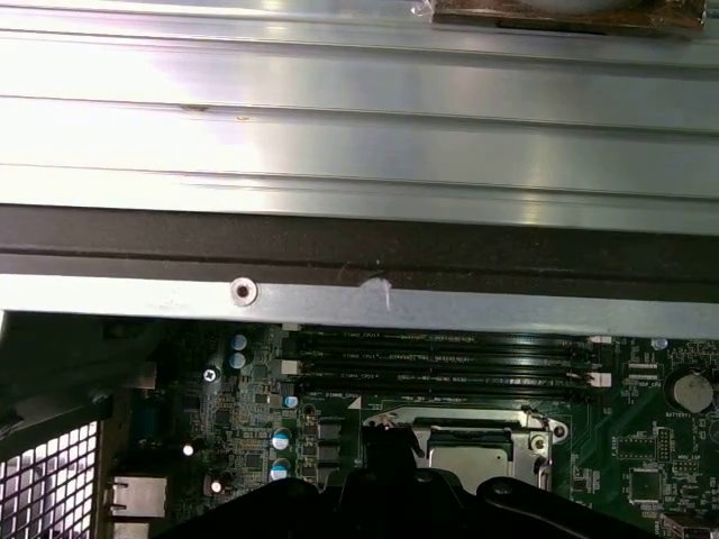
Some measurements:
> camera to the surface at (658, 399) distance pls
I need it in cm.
approximately 22.6 cm
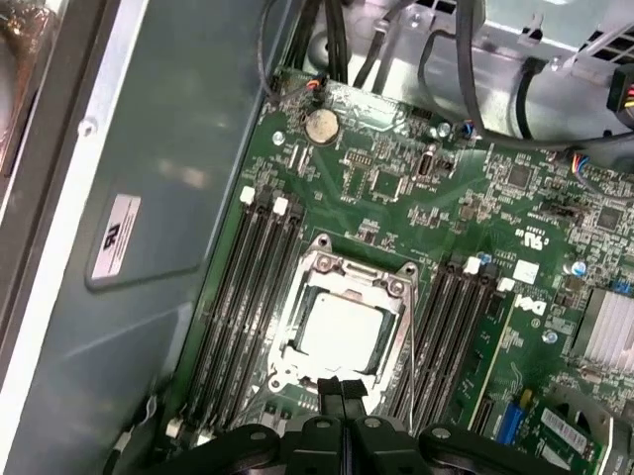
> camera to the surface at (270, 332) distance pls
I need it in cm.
approximately 24.4 cm
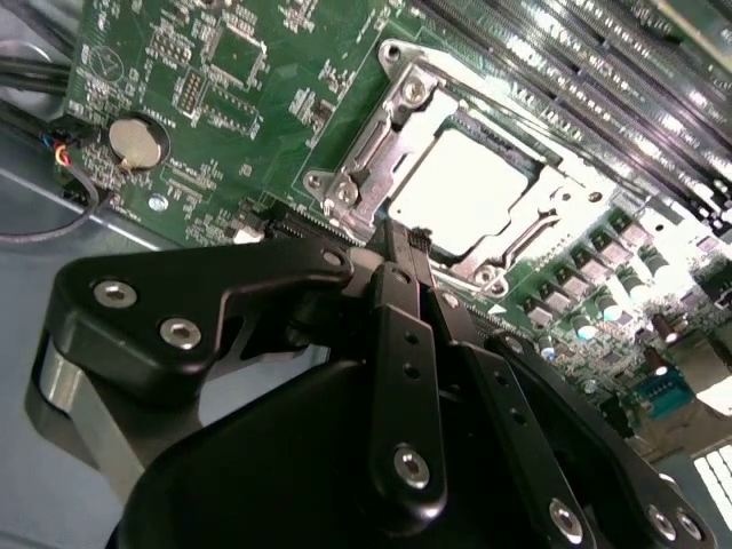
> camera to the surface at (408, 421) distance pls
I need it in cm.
approximately 7.2 cm
